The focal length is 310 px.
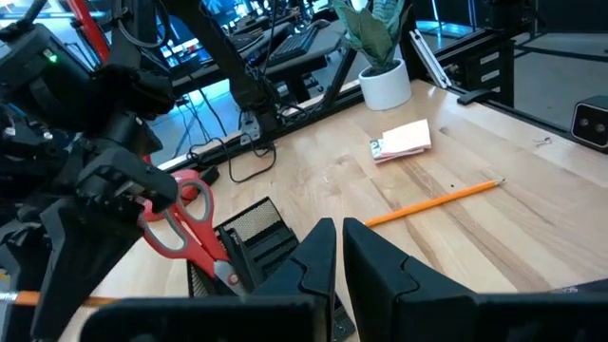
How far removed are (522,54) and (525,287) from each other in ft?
9.11

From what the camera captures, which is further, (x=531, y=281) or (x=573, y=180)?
(x=573, y=180)

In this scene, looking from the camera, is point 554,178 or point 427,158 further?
point 427,158

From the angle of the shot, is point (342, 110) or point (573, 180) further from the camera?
point (342, 110)

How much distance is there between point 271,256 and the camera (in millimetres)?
389

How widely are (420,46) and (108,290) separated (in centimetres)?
72.5

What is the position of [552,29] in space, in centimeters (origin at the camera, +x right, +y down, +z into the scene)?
(193.1, -113.6, 239.2)

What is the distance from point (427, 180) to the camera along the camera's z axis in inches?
15.96

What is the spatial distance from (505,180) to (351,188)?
194 mm

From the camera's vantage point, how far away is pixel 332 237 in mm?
89

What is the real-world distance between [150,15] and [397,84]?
439 millimetres

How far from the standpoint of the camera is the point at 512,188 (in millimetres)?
342

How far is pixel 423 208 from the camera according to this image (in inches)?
14.42

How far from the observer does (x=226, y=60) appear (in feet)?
1.98

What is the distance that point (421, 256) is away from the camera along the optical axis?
31.6cm

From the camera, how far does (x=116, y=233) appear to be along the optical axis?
21.6cm

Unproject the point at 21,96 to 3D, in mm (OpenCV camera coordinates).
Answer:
(-214, -59, 229)

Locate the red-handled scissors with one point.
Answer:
[185, 228]
